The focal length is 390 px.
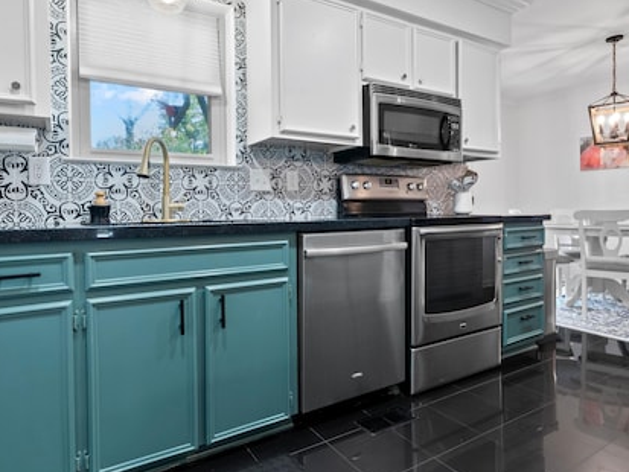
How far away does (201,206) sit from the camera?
7.10 ft

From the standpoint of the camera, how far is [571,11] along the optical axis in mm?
3362

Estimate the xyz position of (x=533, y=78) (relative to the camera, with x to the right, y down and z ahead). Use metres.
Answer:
(2.77, -2.02, 5.17)

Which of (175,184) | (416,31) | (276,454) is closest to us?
(276,454)

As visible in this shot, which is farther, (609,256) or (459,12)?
(609,256)

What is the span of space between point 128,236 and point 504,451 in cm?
177

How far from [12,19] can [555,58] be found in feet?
16.4

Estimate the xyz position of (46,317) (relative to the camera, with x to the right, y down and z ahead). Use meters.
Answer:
(-0.89, 0.27, 1.25)

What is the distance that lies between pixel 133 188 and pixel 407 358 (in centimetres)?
172

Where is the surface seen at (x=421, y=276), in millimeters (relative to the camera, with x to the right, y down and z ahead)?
(570, 215, 2209)

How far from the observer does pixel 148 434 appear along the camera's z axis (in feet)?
4.77

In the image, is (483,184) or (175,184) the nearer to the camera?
(175,184)

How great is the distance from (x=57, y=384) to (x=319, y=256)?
1.12m

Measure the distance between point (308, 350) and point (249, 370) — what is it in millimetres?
309

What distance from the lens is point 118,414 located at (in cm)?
139

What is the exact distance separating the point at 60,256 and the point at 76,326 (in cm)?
25

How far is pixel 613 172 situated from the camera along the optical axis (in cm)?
532

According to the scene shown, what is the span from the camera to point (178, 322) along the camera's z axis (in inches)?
58.6

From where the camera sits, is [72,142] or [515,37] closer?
[72,142]

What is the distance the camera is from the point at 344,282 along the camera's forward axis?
1945 mm

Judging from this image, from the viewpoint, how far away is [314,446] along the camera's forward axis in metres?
1.77

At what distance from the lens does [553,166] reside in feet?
19.4

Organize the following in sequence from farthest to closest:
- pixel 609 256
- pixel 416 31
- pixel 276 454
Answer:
pixel 609 256 > pixel 416 31 > pixel 276 454
